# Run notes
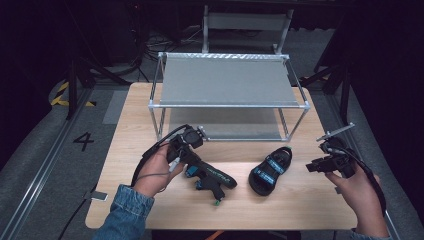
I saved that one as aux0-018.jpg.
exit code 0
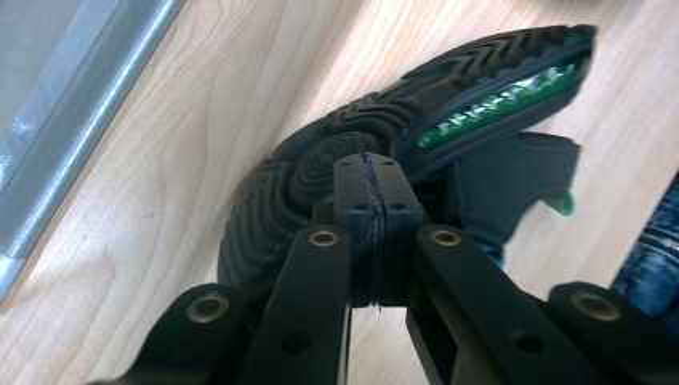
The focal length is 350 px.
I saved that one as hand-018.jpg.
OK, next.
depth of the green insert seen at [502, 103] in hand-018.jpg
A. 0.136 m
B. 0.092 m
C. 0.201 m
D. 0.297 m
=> A.
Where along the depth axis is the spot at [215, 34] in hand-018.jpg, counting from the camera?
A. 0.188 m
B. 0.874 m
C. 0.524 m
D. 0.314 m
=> A.
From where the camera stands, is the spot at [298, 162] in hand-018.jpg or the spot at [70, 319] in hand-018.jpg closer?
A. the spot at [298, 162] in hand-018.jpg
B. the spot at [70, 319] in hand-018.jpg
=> A.
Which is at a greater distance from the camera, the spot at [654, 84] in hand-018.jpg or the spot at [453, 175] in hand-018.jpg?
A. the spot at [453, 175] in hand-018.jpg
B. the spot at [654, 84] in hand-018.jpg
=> B.
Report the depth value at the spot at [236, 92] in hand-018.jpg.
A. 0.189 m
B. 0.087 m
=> A.
